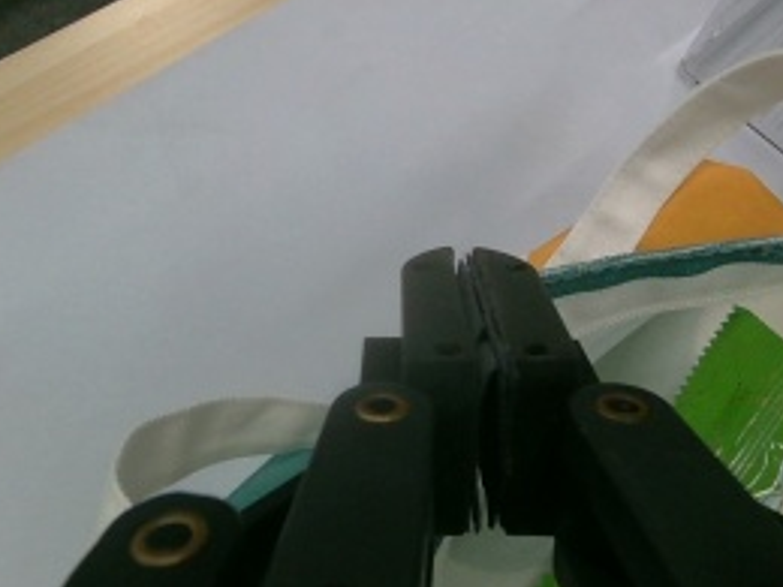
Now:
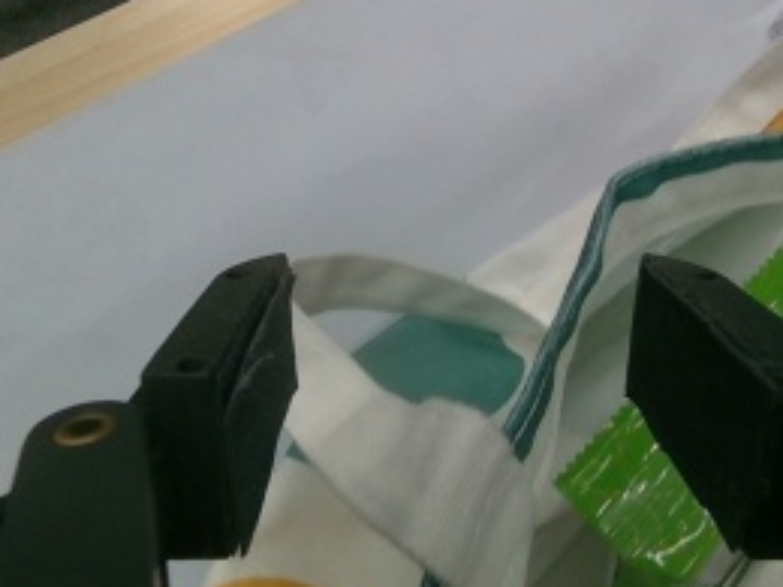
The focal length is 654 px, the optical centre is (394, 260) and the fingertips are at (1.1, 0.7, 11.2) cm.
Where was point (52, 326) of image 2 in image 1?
out of view
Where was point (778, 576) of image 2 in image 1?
out of view
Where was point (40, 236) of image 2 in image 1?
out of view
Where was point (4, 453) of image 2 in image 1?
out of view
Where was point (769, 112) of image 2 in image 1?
[675, 178]
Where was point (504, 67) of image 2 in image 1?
[397, 127]
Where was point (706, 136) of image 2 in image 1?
[608, 214]
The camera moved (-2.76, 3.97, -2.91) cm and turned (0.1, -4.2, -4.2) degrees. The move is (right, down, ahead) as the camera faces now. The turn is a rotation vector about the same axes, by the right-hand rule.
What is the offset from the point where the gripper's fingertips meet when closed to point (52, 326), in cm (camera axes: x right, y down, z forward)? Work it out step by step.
In image 1: out of view, so can't triangulate
Depth by eye ≈ 27.5 cm
Right of the camera = (x - centre x) × depth / focal length = (52 - 394) × 27.5 / 654 = -14.4 cm
Down from the camera = (y - centre y) × depth / focal length = (326 - 260) × 27.5 / 654 = 2.8 cm
From the fingertips = (right, down, depth) - fingertips = (-14.4, 2.8, 27.5) - (1.1, 0.7, 11.2) = (-15.5, 2.1, 16.3) cm
Between the fingers? no
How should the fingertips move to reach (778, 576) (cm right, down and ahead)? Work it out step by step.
In image 1: out of view, so can't triangulate
Depth by eye ≈ 22.4 cm
Right of the camera ≈ 13.3 cm
Down from the camera ≈ 11.0 cm
From the fingertips = (right, down, depth) - fingertips = (13.3, 11.0, 22.4) - (1.1, 0.7, 11.2) = (12.2, 10.3, 11.2) cm
Between the fingers? no
